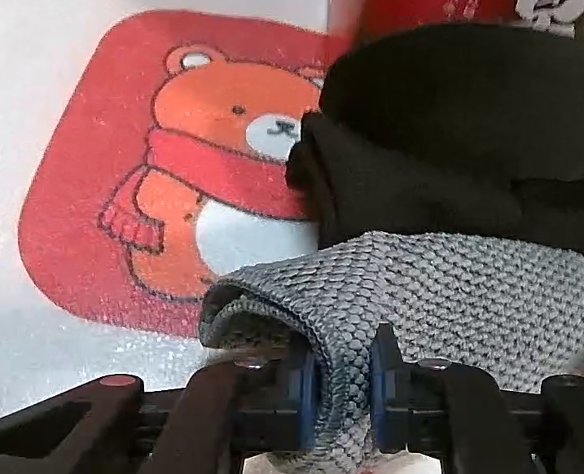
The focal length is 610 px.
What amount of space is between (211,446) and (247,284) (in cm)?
6.2

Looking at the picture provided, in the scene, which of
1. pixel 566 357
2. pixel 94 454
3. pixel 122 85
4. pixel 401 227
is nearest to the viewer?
pixel 94 454

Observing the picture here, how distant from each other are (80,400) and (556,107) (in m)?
0.15

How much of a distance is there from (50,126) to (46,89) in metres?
0.02

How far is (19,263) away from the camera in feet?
0.58

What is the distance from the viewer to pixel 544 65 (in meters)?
0.16

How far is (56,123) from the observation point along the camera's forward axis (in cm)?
21.7

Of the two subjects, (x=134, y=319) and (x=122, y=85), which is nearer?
(x=134, y=319)

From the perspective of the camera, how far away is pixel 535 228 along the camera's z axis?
0.594 feet

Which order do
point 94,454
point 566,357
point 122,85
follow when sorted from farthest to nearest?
point 122,85 > point 566,357 > point 94,454

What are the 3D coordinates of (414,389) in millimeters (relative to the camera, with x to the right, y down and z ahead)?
(20, 26, 100)

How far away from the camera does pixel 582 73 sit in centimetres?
16.5

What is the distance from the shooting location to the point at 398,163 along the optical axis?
18.7 centimetres

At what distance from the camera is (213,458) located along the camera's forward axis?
2.89 inches

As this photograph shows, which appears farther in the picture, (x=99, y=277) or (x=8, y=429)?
(x=99, y=277)

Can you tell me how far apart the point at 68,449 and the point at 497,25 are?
0.15 m

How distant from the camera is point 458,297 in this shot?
14.3cm

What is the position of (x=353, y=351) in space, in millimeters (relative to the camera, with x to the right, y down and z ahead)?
(13, 24, 127)

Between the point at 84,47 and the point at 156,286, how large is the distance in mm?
125

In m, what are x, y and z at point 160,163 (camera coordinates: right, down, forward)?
(-0.048, -0.026, 0.216)

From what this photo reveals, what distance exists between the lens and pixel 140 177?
0.21 meters

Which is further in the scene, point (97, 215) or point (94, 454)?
point (97, 215)
